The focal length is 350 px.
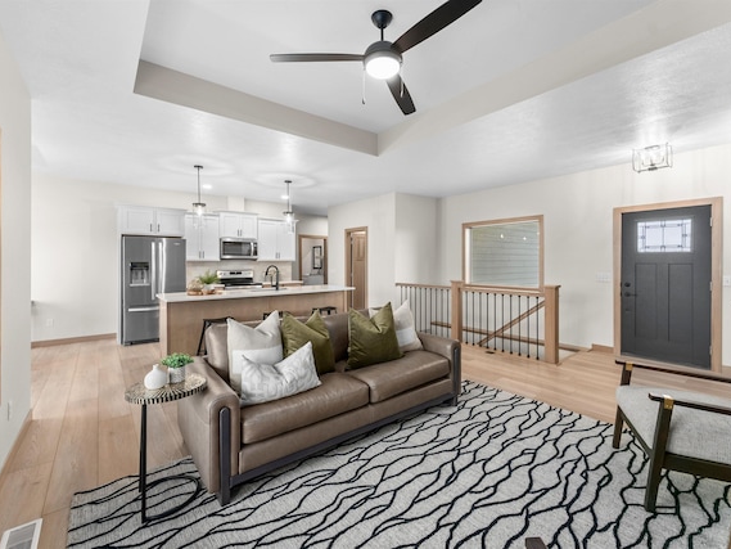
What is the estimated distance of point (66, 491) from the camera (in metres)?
2.03

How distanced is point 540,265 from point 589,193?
1.26 m

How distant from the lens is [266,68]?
286 cm

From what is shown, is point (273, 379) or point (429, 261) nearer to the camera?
point (273, 379)

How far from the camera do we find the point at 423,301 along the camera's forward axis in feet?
22.3

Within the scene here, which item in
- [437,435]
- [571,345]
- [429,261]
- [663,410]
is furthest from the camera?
[429,261]

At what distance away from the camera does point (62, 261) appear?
5420mm

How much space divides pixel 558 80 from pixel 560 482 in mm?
2780

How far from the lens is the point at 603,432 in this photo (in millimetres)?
2653

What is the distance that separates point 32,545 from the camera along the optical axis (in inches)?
64.4

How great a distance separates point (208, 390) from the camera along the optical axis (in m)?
2.03

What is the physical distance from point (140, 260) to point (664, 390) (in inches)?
256

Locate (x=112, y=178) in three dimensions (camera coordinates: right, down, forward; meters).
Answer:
(-3.93, -1.50, 5.48)

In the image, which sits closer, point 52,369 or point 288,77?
point 288,77

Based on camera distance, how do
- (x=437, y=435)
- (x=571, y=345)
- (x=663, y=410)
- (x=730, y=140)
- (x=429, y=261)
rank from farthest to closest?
(x=429, y=261)
(x=571, y=345)
(x=730, y=140)
(x=437, y=435)
(x=663, y=410)

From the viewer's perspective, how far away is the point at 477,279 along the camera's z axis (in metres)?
6.71

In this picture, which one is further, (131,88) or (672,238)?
(672,238)

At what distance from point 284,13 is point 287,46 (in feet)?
1.15

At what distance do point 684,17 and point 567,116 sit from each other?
1109 millimetres

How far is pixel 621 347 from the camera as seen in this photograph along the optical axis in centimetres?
477

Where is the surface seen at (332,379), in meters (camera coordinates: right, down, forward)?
(-0.24, 0.77, 2.55)

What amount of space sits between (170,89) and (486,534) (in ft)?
12.2

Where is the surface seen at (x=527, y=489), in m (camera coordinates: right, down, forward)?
(0.94, 1.24, 2.01)
